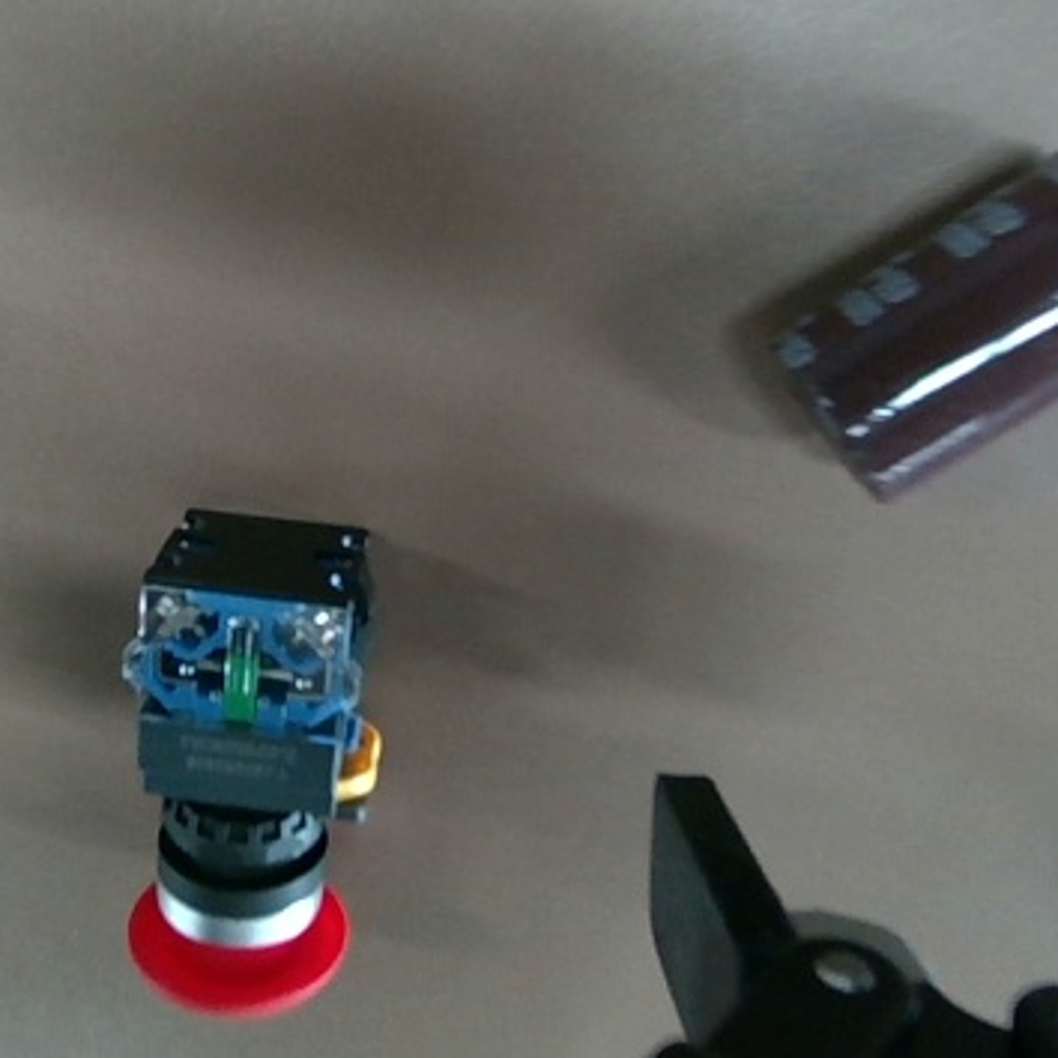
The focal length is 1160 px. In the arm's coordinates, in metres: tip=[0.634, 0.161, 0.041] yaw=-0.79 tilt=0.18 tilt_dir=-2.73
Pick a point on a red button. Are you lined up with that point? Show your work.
Red button: pixel (240, 775)
Where the gripper would land: (336, 726)
Offset right in the picture ≈ -0.016 m
Offset up in the picture ≈ -0.009 m
Picture right, in the arm's axes = (cos(yaw), sin(yaw)) = (cos(-0.79), sin(-0.79)) = (0.704, -0.710)
Picture up, in the arm's axes = (-sin(yaw), cos(yaw)) = (0.710, 0.704)
Move = offset right · picture right + offset up · picture up = -0.016 · (0.704, -0.710) + (-0.009) · (0.710, 0.704) = (-0.018, 0.005) m
Goal = tip + move = (0.634, 0.161) + (-0.018, 0.005) = (0.616, 0.166) m
Length of the move = √((-0.018)² + 0.005²) = 0.019 m
Lined up (within 0.02 m)? 0.019 < 0.02, so yes
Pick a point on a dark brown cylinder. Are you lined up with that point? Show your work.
Dark brown cylinder: pixel (990, 318)
Where the gripper would land: (336, 726)
Offset right in the picture ≈ 0.091 m
Offset up in the picture ≈ 0.066 m
Picture right, in the arm's axes = (cos(yaw), sin(yaw)) = (cos(-0.79), sin(-0.79)) = (0.704, -0.710)
Picture up, in the arm's axes = (-sin(yaw), cos(yaw)) = (0.710, 0.704)
Move = offset right · picture right + offset up · picture up = 0.091 · (0.704, -0.710) + 0.066 · (0.710, 0.704) = (0.111, -0.018) m
Goal = tip + move = (0.634, 0.161) + (0.111, -0.018) = (0.745, 0.143) m
Length of the move = √(0.111² + (-0.018)²) = 0.112 m
Lined up (within 0.02 m)? 0.112 ≥ 0.02, so no
